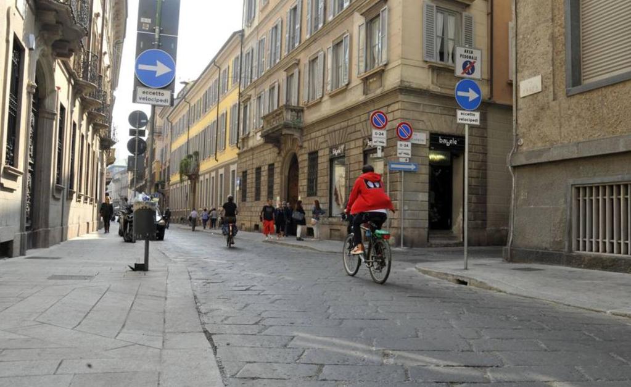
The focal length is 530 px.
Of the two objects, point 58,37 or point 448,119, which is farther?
point 448,119

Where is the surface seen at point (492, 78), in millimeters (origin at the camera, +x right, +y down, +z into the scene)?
(6329, -4124, 19016)

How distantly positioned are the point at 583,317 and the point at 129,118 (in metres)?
10.1

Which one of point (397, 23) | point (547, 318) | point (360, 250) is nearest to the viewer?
point (547, 318)

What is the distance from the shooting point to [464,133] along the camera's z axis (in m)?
18.6

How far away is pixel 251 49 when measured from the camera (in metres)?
34.4

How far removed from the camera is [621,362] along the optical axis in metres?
3.79

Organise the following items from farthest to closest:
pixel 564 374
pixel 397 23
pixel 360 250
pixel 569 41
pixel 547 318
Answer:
pixel 397 23 > pixel 569 41 > pixel 360 250 > pixel 547 318 > pixel 564 374

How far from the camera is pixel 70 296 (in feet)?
18.4

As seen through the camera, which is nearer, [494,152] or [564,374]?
[564,374]

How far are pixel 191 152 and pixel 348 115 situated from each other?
3452 cm

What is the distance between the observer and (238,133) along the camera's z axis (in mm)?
35594

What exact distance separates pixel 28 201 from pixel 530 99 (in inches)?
441

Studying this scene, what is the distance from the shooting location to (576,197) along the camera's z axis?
392 inches

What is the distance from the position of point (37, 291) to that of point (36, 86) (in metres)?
6.68

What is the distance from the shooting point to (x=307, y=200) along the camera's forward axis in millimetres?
23359

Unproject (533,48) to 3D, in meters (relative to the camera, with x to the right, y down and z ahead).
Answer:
(4.50, -3.00, 10.99)

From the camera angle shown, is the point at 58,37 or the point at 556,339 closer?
the point at 556,339

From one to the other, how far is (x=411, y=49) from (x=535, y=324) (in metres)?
13.6

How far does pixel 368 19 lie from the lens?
63.5 feet

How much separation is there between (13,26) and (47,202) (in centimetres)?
490

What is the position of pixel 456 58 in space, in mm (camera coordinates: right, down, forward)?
(2614, -2489, 9844)

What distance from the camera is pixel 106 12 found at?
2753 centimetres
